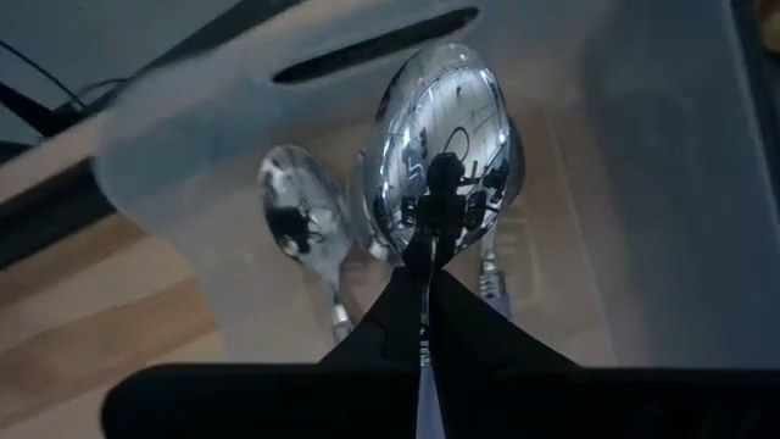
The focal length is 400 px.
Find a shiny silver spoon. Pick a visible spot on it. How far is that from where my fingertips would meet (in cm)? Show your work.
Where the fingertips would meet: pixel (429, 291), depth ≈ 11.0 cm
Shiny silver spoon: pixel (305, 209), depth ≈ 14.9 cm
Forward = object depth − fingertip depth = 14.9 − 11.0 = 3.9 cm
Right of the fingertips ≈ -4.3 cm
Down from the fingertips ≈ -2.4 cm
Distance = √(forward² + right² + down²) = √(3.9² + (-4.3)² + (-2.4)²) = 6.3 cm
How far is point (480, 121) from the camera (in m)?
0.094
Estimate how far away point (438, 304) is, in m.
0.085
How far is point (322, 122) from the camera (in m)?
0.161
